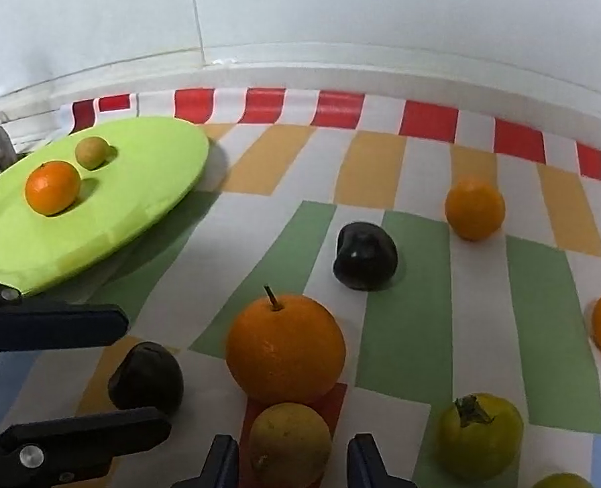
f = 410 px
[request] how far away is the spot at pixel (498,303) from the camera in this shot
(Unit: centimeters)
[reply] About 17.1 cm
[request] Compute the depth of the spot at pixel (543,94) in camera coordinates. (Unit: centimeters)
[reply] About 28.4 cm
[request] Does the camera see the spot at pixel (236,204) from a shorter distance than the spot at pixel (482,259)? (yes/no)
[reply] No
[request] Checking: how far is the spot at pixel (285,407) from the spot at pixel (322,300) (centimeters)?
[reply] About 6.9 cm
